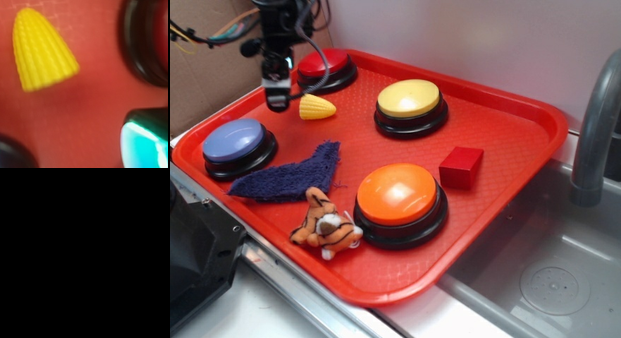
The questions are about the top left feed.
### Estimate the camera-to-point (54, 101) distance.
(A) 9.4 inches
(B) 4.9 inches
B

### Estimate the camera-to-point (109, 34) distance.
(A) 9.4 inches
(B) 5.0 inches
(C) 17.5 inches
B

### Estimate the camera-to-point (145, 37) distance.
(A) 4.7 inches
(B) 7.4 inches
A

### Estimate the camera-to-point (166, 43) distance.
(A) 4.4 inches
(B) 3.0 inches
A

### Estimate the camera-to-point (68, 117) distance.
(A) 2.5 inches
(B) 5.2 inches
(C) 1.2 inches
B

